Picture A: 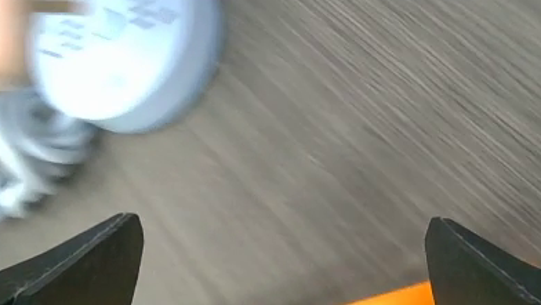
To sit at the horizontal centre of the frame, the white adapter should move right.
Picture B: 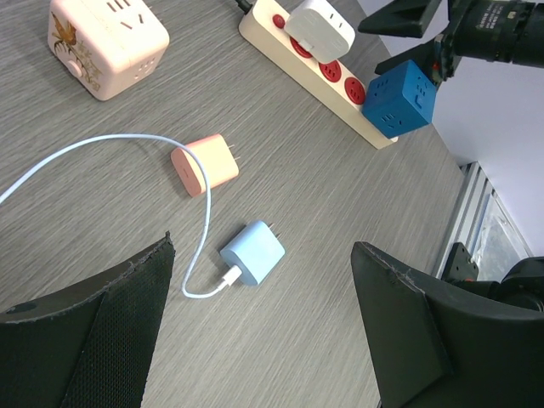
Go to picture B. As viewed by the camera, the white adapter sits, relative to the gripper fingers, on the left.
